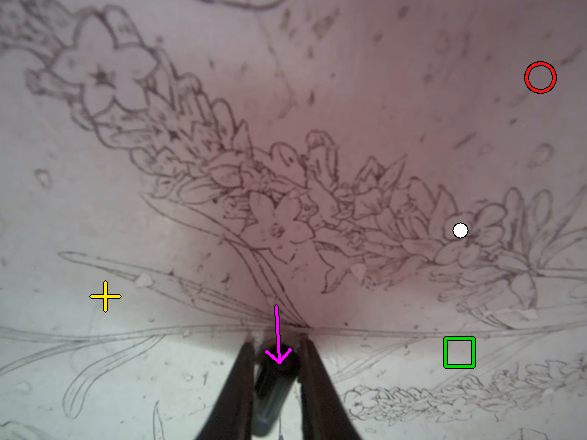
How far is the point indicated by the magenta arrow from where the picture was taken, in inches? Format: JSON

{"result_in": 3.7}

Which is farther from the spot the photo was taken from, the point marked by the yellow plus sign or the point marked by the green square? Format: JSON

{"result": "point marked by the green square"}

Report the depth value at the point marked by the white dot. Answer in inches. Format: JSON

{"result_in": 3.2}

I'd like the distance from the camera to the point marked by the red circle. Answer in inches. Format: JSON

{"result_in": 2.5}

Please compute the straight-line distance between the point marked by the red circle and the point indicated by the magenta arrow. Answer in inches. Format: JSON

{"result_in": 4.3}

